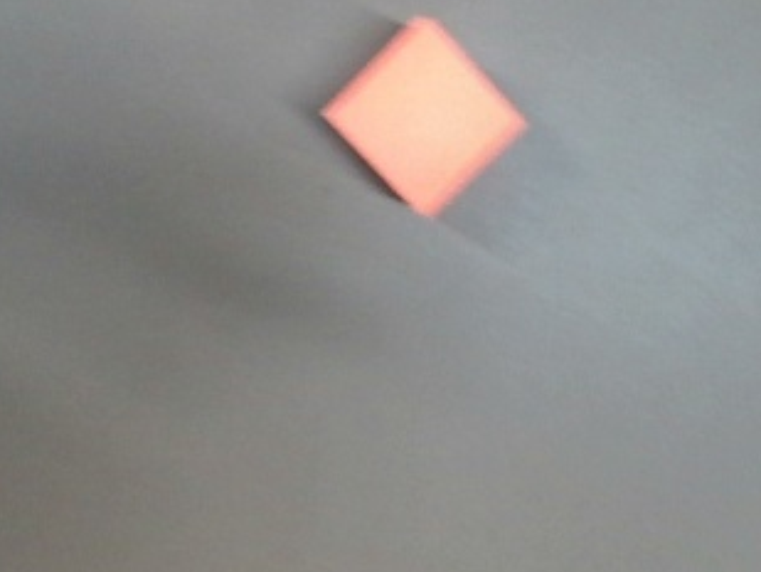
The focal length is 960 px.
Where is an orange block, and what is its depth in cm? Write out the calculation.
Location: (429, 122)
Endpoints: (371, 62), (480, 172)
Size in the image = √((480 - 371)² + (172 - 62)²) = 155 px
True size ≈ 6.6 cm
Depth = focal length · true size / size in the image = 960 · 6.6 / 155 = 40.9 cm
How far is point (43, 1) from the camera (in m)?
0.472
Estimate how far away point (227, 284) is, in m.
0.486
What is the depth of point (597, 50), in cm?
45.8
